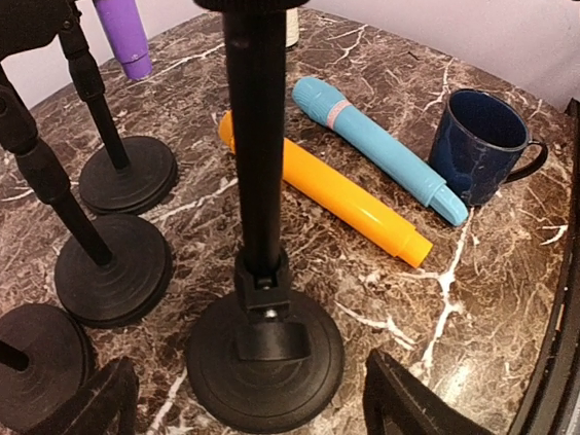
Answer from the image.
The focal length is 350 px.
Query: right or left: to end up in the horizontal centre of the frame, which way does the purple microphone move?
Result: right
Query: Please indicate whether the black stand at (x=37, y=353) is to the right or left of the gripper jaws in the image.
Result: left
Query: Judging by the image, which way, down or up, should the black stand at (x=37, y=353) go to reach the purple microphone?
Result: up
